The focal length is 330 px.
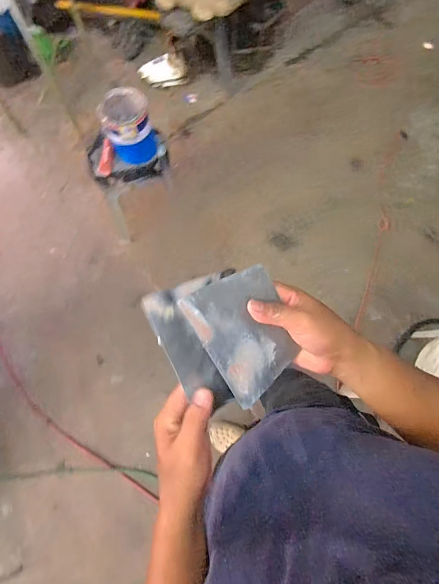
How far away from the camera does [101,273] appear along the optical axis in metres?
1.645

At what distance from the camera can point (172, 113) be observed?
210.9 centimetres

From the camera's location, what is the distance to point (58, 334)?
61.86 inches

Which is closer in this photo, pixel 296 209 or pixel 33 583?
pixel 33 583

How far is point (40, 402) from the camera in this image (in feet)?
5.035

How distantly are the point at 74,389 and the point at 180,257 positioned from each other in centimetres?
79.3

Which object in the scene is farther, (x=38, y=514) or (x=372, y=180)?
(x=372, y=180)

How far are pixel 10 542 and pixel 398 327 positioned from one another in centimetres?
194.9

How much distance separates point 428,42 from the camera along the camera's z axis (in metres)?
2.128

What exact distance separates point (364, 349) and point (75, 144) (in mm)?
1933

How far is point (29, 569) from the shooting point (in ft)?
4.301

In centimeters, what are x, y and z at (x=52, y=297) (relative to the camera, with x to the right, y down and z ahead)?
(-81.3, 2.8, 161.8)

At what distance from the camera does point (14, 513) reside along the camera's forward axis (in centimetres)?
135.3

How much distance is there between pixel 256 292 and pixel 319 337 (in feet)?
0.263

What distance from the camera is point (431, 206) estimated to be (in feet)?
5.682

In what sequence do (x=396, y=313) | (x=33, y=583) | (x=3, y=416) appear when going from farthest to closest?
1. (x=396, y=313)
2. (x=3, y=416)
3. (x=33, y=583)

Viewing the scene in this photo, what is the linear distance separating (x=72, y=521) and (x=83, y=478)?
161 mm

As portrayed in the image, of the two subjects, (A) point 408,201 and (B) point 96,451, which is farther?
(A) point 408,201

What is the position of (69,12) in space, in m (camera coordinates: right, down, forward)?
(-0.875, -1.635, 1.935)

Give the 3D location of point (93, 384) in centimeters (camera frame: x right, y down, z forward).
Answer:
(-58.5, 43.5, 154.7)

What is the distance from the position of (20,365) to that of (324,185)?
1807mm

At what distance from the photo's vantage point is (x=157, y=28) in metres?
2.229

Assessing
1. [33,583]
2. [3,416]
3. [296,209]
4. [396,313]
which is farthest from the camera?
[296,209]
